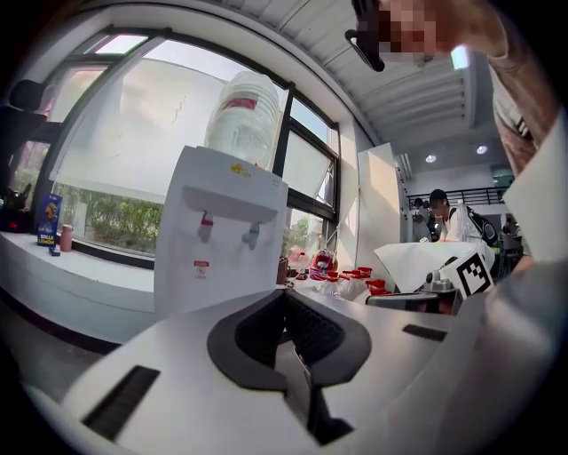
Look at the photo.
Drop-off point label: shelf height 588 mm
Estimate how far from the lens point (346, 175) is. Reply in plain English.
Seen from the camera, point (346, 175) lies at a depth of 60.0 inches.

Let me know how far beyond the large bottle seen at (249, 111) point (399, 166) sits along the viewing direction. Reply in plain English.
The offset in depth of point (399, 166) relative to the large bottle seen at (249, 111) is 31.7 inches.

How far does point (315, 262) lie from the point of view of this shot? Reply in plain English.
In this image, the depth of point (315, 262) is roughly 45.3 inches.

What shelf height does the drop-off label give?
The label gives a shelf height of 588 mm.

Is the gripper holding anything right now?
Nothing that can be seen

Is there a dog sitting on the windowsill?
No, there is no dog on the windowsill.

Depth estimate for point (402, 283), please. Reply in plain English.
The depth at point (402, 283) is 18.1 inches.

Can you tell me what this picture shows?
A fisheye view past a black gripper shows a white water dispenser with a big clear bottle by large windows, red-topped items beyond it, and a person in the background of a bright room.

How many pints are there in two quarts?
There are four pints in two quarts.

